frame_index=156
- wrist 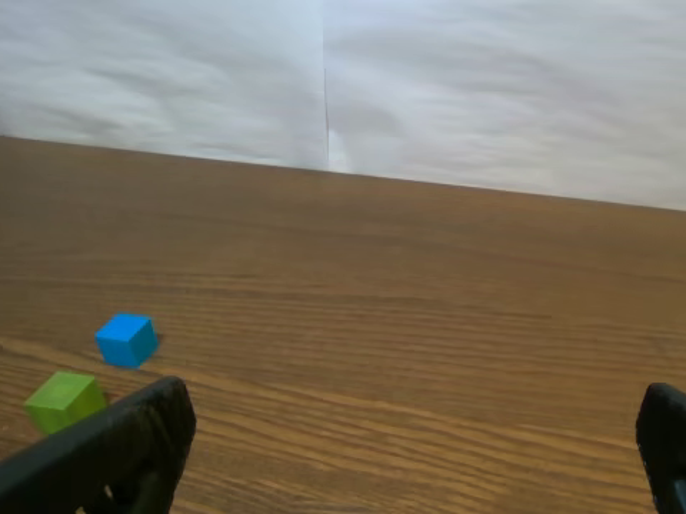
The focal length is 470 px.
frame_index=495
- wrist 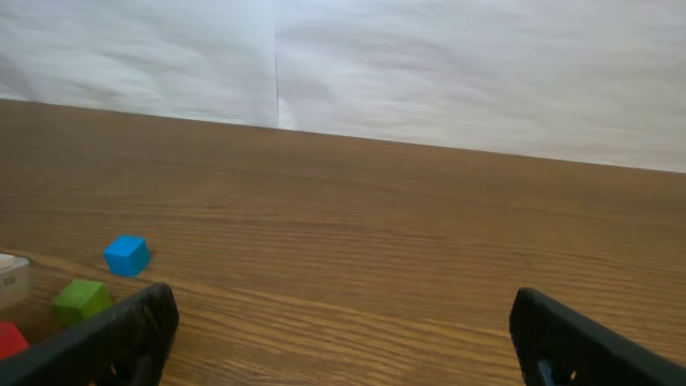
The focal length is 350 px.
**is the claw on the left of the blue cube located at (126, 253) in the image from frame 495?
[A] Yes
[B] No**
[B]

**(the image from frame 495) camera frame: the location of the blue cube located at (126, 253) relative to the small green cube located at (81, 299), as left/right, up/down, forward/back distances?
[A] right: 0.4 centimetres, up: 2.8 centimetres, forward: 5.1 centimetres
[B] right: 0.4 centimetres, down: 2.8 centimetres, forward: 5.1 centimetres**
[A]

